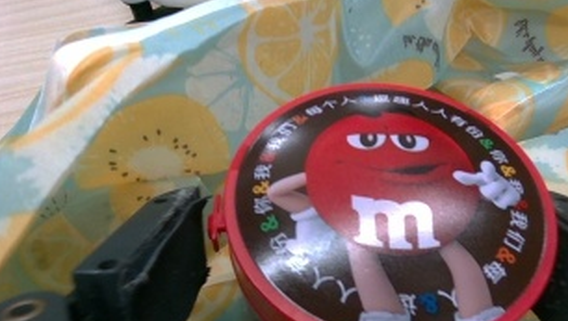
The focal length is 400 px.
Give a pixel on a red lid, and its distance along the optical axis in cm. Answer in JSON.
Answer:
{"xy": [387, 236], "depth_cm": 6.8}

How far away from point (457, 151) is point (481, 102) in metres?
0.095

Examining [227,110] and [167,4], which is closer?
[227,110]

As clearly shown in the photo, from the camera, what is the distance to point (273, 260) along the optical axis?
66 mm

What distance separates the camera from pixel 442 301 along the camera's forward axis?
60 mm

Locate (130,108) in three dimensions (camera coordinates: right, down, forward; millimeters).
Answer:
(-42, -14, 118)

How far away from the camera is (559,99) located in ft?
0.494

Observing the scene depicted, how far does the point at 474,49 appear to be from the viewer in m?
0.173

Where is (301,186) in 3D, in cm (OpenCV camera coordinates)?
(0.3, 0.5, 7.5)

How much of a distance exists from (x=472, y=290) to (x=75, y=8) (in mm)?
287

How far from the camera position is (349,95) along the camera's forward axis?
0.299ft

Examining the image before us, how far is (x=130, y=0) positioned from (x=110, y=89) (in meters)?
0.094

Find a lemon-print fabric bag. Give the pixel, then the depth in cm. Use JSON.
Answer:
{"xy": [145, 143], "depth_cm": 12.5}

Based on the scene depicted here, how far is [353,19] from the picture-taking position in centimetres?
14.7

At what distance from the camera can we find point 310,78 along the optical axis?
14.5 cm

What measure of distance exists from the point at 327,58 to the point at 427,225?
91 millimetres

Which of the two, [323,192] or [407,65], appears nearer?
[323,192]

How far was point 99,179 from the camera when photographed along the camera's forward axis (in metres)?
0.121

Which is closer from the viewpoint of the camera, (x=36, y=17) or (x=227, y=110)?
(x=227, y=110)
